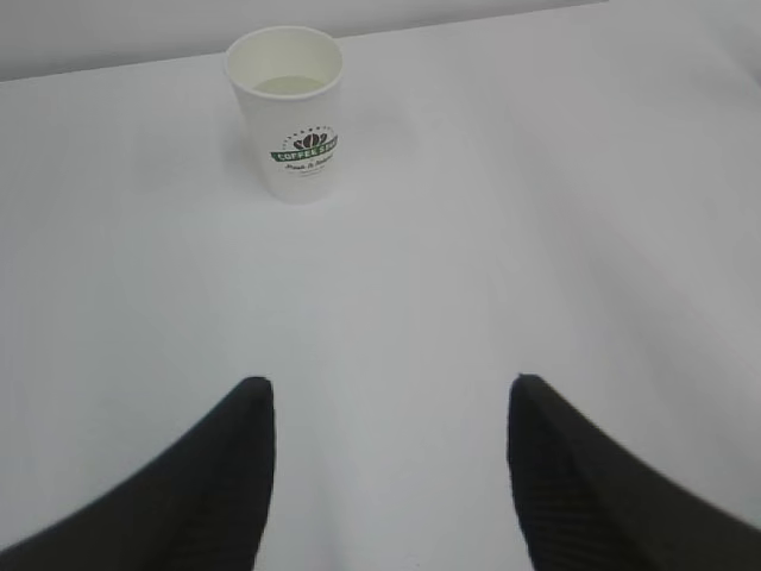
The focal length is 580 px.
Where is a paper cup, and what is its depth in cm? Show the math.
Position in the image: (283, 68)
Edges: (284, 26), (284, 200)
Span in the image = 200 - 26 = 174 px
Physical span ~ 13.1 cm
Distance from the camera = focal length * physical span / span in the image = 580 * 13.1 / 174 = 43.7 cm
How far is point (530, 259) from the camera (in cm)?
44.6
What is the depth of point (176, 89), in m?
0.57
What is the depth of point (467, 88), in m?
0.58
